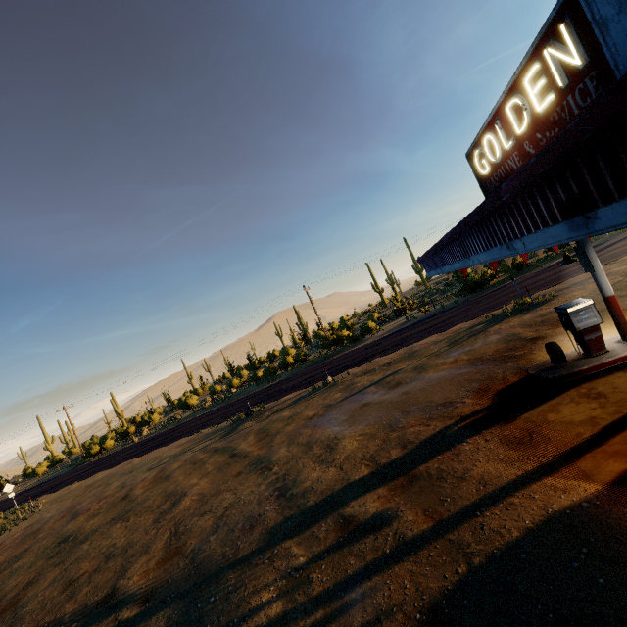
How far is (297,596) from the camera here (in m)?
5.61

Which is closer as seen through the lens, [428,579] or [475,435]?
[428,579]

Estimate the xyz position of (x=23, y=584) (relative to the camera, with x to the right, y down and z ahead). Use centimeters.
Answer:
(-1115, 1040, 1204)

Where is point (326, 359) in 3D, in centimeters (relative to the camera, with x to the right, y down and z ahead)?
(136, 470, 3234)

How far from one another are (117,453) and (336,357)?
27560mm

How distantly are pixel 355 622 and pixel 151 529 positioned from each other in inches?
389

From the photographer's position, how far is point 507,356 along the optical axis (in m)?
11.8

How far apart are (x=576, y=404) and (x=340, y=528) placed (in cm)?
614

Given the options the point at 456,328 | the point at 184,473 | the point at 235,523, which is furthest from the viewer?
the point at 456,328

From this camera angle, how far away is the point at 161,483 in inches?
648

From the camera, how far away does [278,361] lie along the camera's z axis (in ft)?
192

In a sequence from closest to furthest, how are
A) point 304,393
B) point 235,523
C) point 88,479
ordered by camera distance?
point 235,523
point 304,393
point 88,479

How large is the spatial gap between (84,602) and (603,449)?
1327 centimetres

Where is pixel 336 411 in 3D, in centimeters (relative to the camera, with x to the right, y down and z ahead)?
(107, 458, 1459)

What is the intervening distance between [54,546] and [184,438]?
10490mm

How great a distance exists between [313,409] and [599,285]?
12702 mm

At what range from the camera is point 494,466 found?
6523 mm

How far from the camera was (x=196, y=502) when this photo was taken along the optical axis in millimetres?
11953

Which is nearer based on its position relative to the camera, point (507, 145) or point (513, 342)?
point (507, 145)

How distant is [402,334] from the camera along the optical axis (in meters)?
25.5

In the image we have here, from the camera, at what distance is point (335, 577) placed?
5.62m

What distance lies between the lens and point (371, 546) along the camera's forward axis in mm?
5922

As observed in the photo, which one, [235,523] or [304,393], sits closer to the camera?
[235,523]
